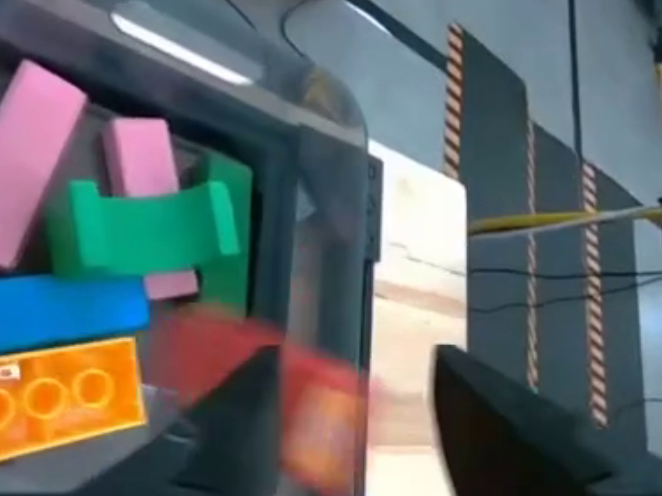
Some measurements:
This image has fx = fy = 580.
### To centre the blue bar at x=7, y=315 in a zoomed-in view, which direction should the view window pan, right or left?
Left

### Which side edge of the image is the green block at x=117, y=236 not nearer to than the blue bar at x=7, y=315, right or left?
Left

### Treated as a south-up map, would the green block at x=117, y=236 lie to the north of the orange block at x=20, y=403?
No

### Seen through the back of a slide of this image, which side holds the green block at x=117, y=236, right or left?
Right

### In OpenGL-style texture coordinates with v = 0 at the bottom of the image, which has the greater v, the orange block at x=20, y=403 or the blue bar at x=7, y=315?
The blue bar

